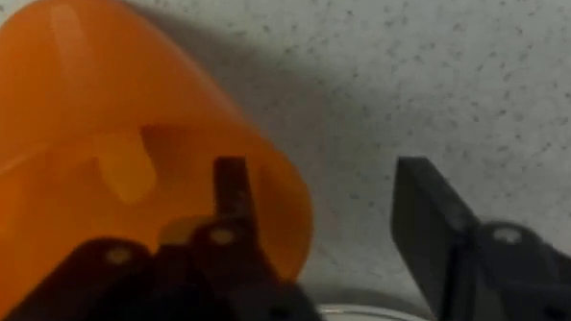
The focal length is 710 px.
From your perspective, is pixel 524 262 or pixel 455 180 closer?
pixel 524 262

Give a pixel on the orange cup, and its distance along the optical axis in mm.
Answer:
(77, 67), 149 mm

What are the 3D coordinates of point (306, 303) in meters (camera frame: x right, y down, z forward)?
(0.003, 0.020, 0.103)

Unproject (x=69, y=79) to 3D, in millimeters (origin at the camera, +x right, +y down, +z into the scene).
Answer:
(-46, -17, 145)

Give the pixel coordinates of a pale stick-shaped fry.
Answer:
(126, 163)

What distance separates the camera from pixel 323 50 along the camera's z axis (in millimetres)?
211

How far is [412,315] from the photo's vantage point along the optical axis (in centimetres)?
24.9

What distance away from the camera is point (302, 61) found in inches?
8.34

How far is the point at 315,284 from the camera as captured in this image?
0.845 ft

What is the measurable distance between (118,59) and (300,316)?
0.08m

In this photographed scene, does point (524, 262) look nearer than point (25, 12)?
Yes

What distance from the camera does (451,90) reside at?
0.22 meters

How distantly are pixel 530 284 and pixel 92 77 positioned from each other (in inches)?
3.58

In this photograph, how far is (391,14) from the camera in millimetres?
208

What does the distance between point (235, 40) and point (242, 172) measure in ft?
0.20

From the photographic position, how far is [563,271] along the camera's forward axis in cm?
13.0

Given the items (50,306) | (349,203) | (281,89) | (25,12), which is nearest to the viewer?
(50,306)

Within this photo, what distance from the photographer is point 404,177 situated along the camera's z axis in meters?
0.17
